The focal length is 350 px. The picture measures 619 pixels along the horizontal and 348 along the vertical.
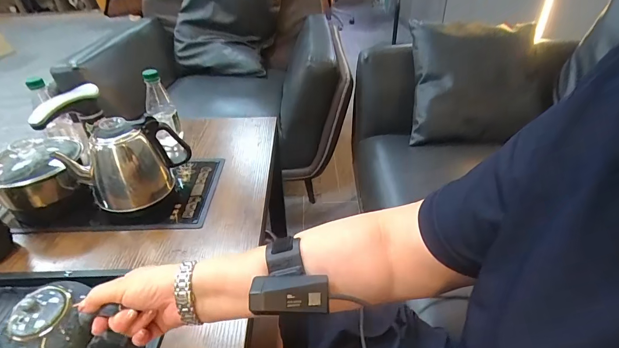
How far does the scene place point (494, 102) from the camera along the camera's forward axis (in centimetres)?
108.7

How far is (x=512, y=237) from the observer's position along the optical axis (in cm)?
21.9

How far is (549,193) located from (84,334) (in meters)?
0.455

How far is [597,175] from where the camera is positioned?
0.187m

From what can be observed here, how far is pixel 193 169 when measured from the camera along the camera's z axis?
72.7 centimetres

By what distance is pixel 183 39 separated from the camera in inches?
58.81

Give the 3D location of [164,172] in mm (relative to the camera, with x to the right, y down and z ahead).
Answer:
(-270, -4, 643)

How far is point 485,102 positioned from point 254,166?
2.485ft

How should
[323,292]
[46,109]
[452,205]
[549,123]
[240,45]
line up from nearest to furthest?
[549,123]
[452,205]
[323,292]
[46,109]
[240,45]

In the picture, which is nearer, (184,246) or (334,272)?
(334,272)

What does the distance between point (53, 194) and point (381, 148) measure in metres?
0.842

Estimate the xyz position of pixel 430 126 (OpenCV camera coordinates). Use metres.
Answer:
(0.378, -0.147, 1.075)

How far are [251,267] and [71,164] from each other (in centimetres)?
40.6

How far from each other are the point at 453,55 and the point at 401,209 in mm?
864

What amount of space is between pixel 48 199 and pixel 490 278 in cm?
70.1

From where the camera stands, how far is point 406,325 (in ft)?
1.522

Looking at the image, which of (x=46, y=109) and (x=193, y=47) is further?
(x=193, y=47)

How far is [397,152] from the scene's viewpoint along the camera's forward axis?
1.070 meters

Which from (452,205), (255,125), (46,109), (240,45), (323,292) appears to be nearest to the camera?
(452,205)

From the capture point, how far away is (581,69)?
40.09 inches

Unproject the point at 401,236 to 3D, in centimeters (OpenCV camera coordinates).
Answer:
(8.8, 6.0, 33.2)

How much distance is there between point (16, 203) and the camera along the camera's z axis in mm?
593
